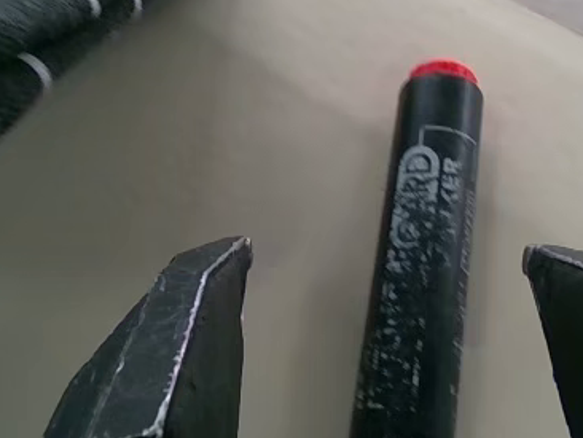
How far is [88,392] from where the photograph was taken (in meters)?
0.07

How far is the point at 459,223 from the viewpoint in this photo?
12.5 cm

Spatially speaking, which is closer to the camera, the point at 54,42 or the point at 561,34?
the point at 54,42

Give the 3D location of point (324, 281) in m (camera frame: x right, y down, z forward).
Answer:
(0.007, 0.013, 0.133)

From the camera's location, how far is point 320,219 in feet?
0.46

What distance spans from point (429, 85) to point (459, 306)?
5.2 cm

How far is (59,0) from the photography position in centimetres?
10.8

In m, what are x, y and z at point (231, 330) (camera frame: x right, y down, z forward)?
(-0.008, 0.016, 0.091)

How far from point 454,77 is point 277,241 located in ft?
0.18

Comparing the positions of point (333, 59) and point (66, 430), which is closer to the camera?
point (66, 430)

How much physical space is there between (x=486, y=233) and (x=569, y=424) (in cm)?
5.2

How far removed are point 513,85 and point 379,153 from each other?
0.134 ft

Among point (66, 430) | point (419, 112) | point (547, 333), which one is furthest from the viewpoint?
point (419, 112)

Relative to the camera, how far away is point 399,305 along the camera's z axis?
0.12 metres

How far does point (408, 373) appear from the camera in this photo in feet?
0.36

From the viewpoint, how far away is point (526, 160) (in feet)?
0.47

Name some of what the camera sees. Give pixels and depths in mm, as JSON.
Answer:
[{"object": "slim black red-ended marker", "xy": [416, 287], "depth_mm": 118}]

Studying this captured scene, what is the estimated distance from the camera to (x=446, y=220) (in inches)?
4.88
